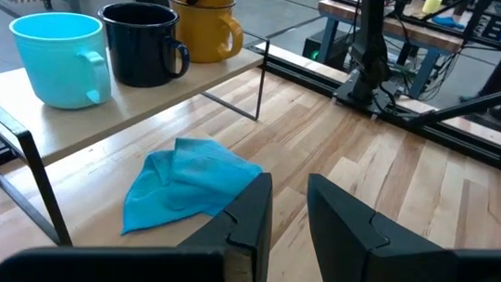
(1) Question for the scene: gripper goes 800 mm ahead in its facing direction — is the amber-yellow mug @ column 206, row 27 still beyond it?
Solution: no
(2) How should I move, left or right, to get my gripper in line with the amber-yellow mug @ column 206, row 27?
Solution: left
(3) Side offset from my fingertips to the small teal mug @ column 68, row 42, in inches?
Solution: 8.3 in to the left
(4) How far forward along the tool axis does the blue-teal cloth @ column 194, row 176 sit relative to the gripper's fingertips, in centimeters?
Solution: 29.1 cm
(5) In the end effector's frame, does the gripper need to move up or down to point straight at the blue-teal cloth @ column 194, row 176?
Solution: down
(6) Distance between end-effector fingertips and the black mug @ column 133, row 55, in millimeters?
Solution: 352 mm
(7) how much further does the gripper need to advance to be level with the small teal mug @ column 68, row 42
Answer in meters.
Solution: 0.216 m
